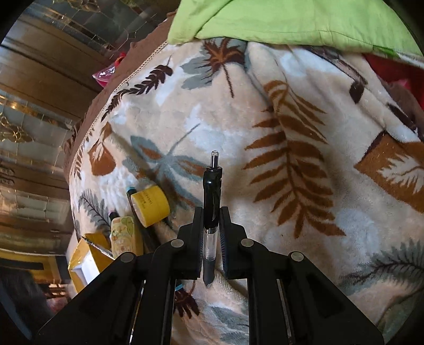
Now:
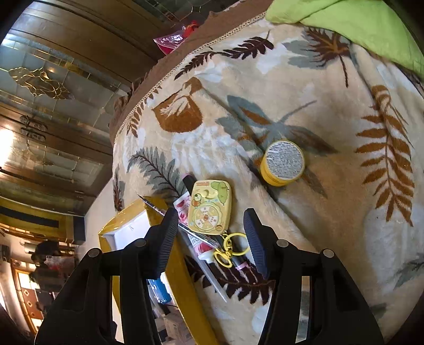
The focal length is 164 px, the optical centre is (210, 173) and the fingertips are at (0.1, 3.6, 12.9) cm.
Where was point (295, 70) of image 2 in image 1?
[185, 93]
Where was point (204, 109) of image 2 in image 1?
[113, 154]
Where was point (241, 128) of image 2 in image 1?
[136, 168]
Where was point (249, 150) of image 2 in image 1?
[145, 186]
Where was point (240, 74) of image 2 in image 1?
[140, 112]
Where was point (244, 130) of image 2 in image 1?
[138, 170]
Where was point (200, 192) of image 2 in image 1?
[115, 228]
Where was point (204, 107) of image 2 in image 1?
[113, 152]
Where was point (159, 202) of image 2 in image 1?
[98, 237]
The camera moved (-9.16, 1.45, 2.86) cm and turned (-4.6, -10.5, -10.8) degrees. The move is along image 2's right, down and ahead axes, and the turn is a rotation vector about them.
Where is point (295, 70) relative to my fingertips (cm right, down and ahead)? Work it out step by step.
Same point in image 1: (185, 93)
Lens distortion: too large to triangulate
Depth by eye ≈ 17.1 cm
Right of the camera ≈ 11.8 cm
Down from the camera ≈ -14.3 cm
Offset = (right, down, depth) − fingertips = (11.8, -14.3, 17.1) − (0.1, 3.6, 12.9) = (11.7, -17.9, 4.2) cm
Would the fingertips close on that exact spot? no
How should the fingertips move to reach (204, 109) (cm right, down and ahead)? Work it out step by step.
Same point in image 1: (113, 154)
Lens distortion: too large to triangulate
Depth by eye ≈ 21.6 cm
Right of the camera ≈ -0.8 cm
Down from the camera ≈ -8.9 cm
Offset = (right, down, depth) − fingertips = (-0.8, -8.9, 21.6) − (0.1, 3.6, 12.9) = (-0.9, -12.5, 8.7) cm
Would the fingertips close on that exact spot? no
